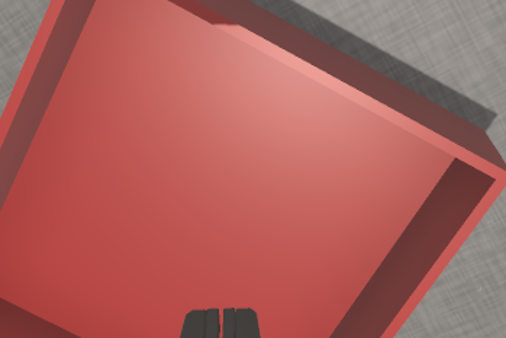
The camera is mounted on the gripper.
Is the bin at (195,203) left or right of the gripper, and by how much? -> left by 2.7 centimeters
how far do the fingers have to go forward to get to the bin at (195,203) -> 20.6 centimeters
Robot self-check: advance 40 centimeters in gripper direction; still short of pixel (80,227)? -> no
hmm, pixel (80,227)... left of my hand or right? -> left
